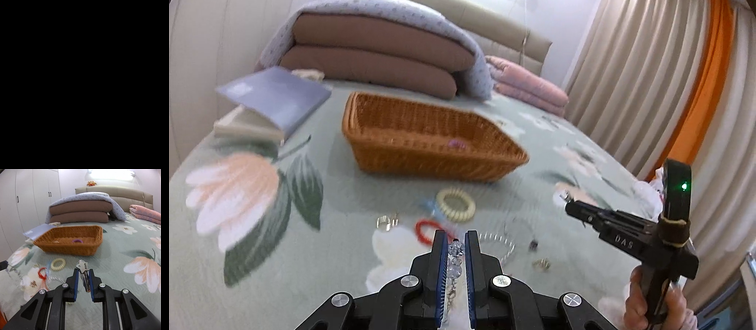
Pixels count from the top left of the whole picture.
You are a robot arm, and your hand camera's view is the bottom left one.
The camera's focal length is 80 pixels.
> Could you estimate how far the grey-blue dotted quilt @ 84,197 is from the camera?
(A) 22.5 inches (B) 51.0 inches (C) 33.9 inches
(A)
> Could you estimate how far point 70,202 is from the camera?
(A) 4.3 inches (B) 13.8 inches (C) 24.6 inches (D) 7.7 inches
(C)
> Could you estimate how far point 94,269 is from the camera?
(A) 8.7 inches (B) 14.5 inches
(A)
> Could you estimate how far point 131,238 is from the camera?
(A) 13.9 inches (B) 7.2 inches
(A)
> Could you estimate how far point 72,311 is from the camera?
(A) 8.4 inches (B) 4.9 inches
(B)
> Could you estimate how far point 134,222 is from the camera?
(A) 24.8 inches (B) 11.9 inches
(A)
